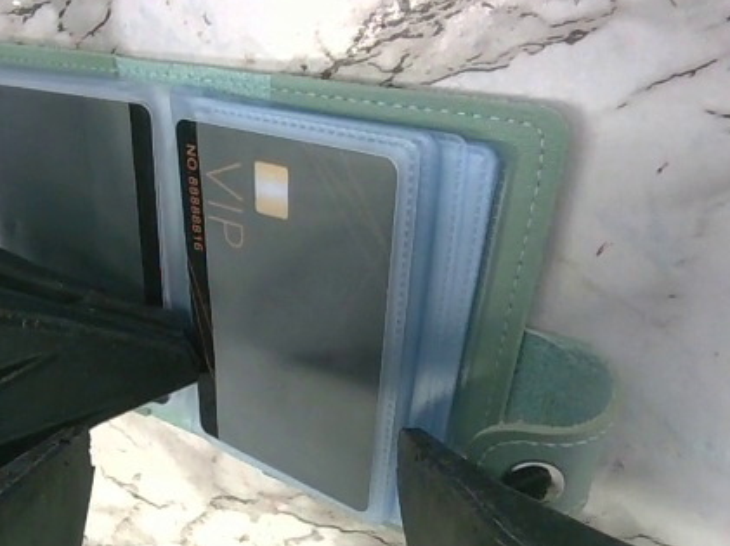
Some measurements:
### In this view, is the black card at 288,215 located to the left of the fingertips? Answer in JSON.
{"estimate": false}

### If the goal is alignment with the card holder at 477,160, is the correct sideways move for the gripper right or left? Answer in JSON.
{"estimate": "right"}

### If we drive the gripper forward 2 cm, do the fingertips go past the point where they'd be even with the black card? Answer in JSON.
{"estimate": false}

